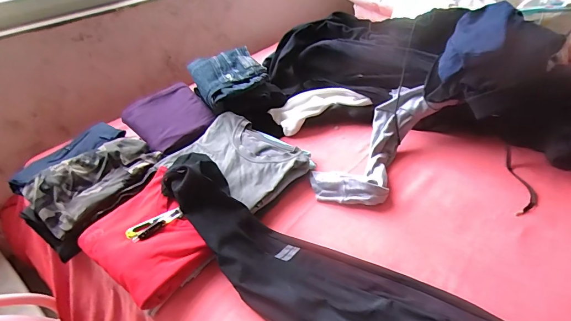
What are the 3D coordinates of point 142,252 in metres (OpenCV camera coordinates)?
(-0.243, 0.156, 0.589)

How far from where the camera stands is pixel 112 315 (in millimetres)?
675

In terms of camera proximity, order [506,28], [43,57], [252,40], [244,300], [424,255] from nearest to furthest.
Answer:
1. [244,300]
2. [424,255]
3. [506,28]
4. [43,57]
5. [252,40]

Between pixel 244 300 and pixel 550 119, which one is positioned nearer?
pixel 244 300

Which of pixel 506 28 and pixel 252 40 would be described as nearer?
pixel 506 28

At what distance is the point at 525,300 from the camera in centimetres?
56.1

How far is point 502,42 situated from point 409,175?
12.97 inches

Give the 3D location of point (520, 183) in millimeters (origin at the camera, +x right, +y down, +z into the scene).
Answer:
(521, 52, 771)

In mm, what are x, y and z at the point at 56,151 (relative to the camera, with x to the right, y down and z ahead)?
(-571, -23, 866)

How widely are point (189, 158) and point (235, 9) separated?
91.7 centimetres

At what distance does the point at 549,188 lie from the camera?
2.501 ft

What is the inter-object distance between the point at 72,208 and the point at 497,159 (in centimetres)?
93.7

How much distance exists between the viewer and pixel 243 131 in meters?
0.862

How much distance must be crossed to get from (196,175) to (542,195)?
0.722 m

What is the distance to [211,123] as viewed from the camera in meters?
0.877

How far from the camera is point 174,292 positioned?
0.589 m

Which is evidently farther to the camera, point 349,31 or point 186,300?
point 349,31

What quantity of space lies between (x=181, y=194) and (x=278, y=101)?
44.1cm

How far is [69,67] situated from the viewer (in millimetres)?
1046

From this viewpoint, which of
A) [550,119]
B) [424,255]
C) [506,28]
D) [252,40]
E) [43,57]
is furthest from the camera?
[252,40]

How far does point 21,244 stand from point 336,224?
0.819 metres

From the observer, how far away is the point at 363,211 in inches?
28.37

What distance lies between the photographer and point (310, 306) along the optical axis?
551 mm
